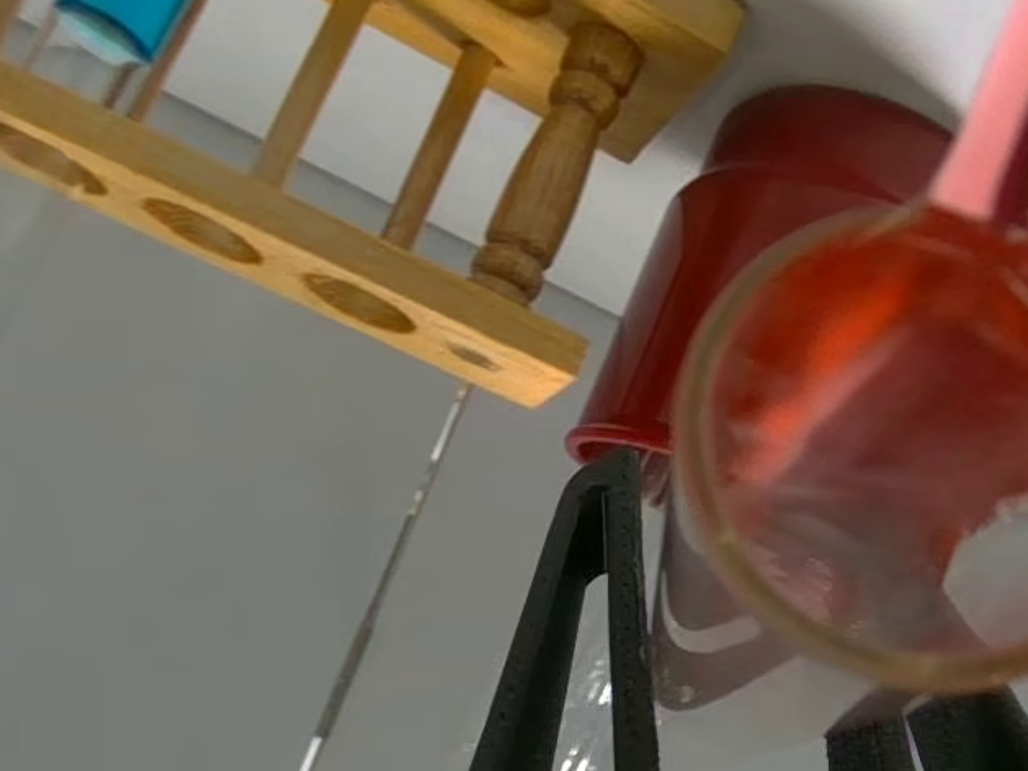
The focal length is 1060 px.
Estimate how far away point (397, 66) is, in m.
0.29
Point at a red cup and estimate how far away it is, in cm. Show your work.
Position in the image: (819, 151)
Edge pixels: (569, 448), (875, 96)
Apparent span = sqrt((875 - 569)^2 + (448 - 96)^2) = 466 px
True span: about 9.9 cm
Distance = focal length * true span / apparent span = 1060 * 9.9 / 466 = 22.5 cm
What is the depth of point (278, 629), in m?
0.39
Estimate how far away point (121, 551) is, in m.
0.37
